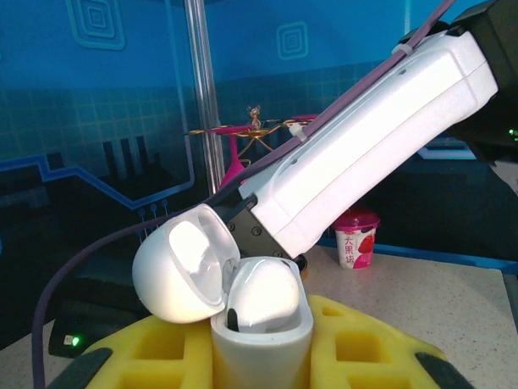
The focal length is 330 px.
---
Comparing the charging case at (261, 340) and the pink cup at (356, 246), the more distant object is the pink cup.
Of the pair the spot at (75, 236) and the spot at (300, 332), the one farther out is the spot at (75, 236).
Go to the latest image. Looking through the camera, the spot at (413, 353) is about 0.061 m away.
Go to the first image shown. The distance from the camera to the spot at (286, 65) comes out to 0.782 m.
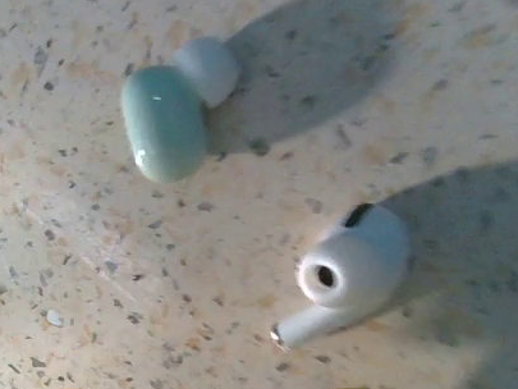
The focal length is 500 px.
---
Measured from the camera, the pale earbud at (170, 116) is 0.087 m away.
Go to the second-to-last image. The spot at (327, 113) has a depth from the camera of 0.236 m.
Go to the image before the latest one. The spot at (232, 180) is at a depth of 0.260 m.
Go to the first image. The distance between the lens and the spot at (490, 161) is 0.282 m.
